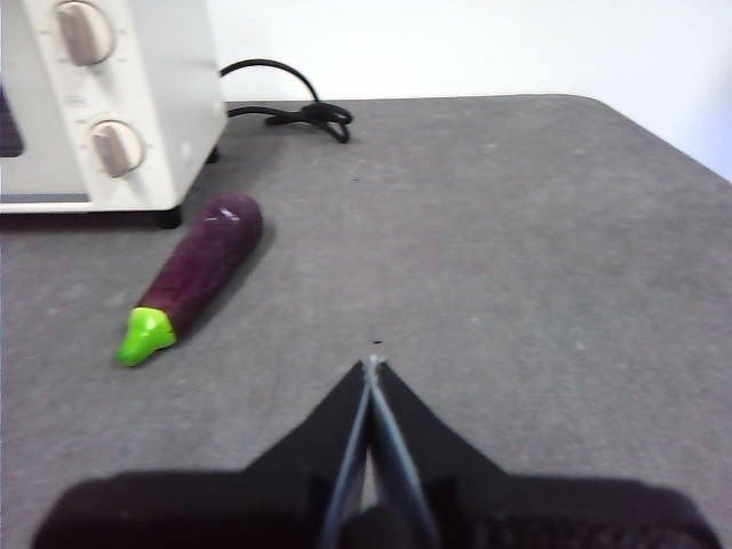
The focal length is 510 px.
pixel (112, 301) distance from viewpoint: 34.6 cm
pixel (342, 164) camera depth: 55.3 cm
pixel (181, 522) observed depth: 5.2 cm
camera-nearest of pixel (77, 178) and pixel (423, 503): Pixel (423, 503)
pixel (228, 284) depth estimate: 36.5 cm
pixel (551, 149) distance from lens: 59.4 cm
